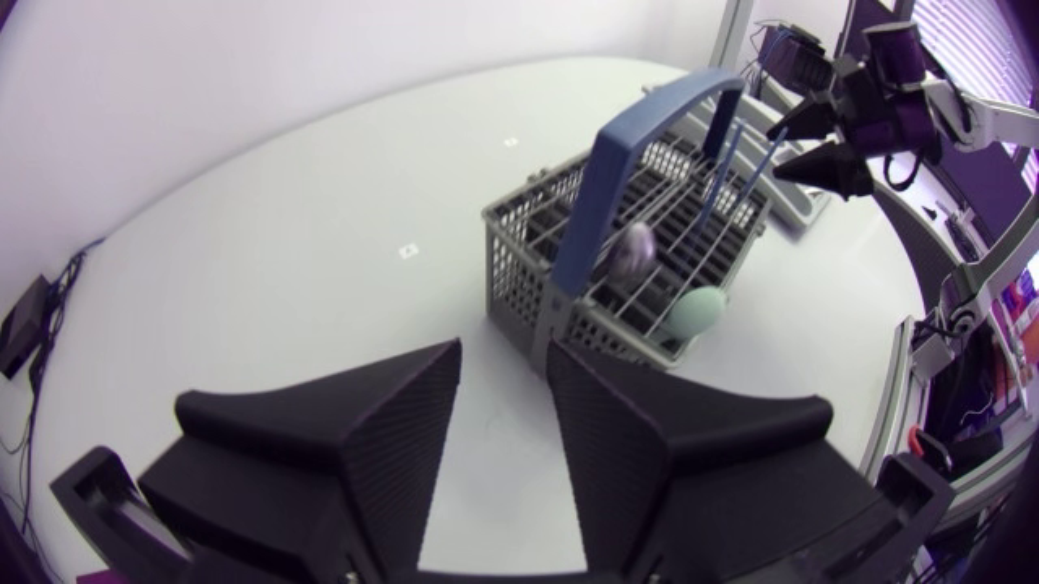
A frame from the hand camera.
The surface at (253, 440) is 23.1cm above the table.
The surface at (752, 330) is 0.0cm above the table.
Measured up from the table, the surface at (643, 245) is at 11.9cm.
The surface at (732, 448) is 23.4cm above the table.
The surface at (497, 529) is 0.0cm above the table.
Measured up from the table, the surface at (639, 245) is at 12.0cm.
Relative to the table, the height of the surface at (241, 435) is 23.1cm.
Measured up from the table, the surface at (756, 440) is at 23.5cm.
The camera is 27.6cm above the table.
